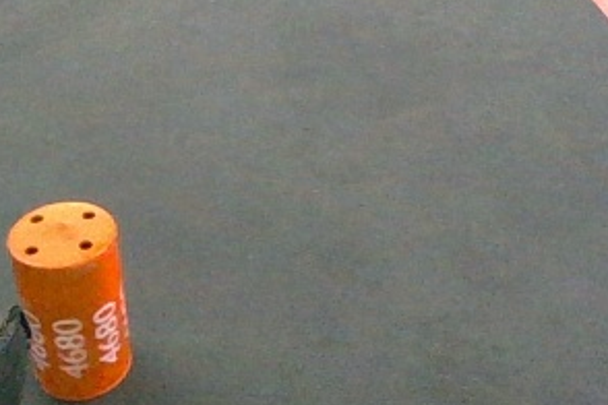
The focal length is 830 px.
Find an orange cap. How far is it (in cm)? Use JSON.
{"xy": [73, 302], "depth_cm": 34.6}
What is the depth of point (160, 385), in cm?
38.7
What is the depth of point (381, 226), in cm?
50.3
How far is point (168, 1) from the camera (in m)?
0.83
